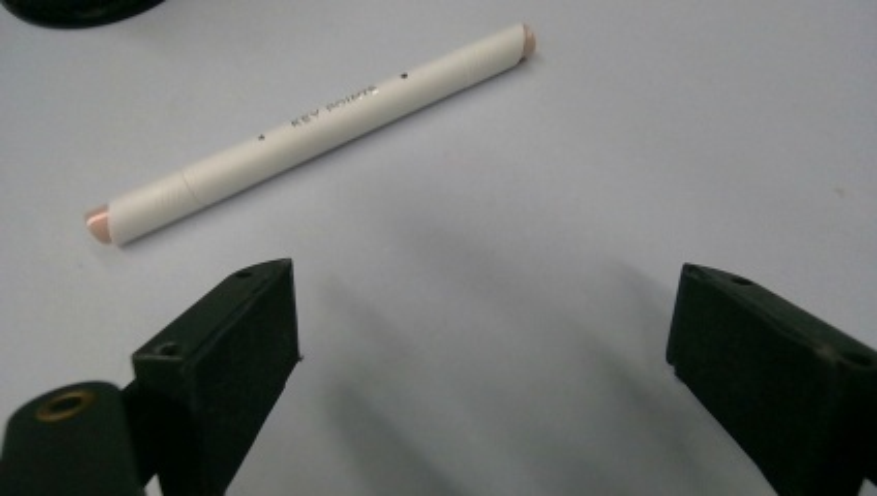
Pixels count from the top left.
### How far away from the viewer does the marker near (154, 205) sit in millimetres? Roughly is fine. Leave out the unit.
126

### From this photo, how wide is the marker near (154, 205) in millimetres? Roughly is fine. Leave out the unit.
12

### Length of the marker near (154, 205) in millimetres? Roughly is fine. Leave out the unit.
147

